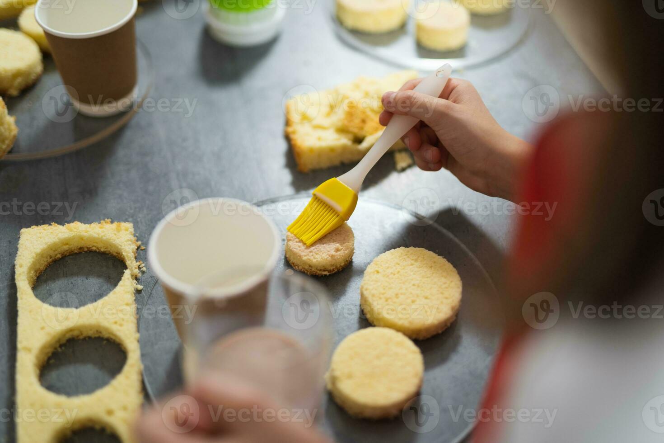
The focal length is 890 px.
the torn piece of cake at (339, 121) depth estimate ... 28.0 inches.
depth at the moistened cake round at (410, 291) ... 23.2 inches.
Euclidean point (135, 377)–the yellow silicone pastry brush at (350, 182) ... 7.9 inches.
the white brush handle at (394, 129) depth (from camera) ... 25.4 inches.
